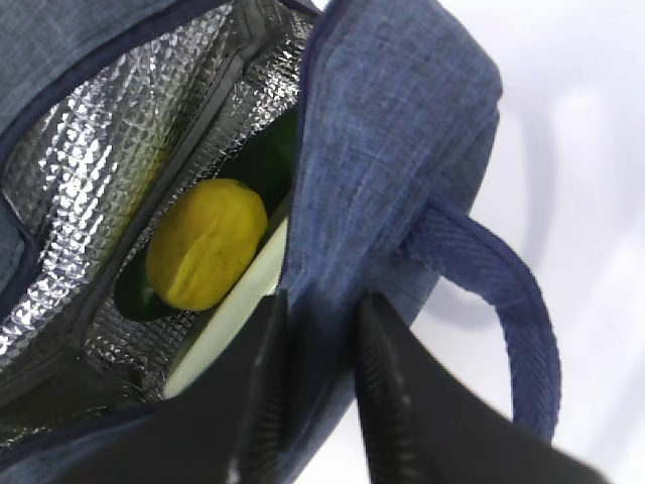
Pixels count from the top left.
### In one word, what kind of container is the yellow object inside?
Bag

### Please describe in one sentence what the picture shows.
The picture shows a blue fabric bag with a shiny silver insulated lining, holding a yellow rounded object beside a pale flat object and something dark green, with dark gripper fingers at the bottom edge.

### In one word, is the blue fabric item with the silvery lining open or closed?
Open

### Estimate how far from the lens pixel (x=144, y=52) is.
14.8 centimeters

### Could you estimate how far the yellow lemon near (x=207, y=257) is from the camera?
19.2 centimeters

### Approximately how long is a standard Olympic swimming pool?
50 metres

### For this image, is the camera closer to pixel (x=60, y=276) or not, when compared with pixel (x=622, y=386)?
yes

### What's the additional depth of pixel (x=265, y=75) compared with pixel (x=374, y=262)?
14.5 centimeters

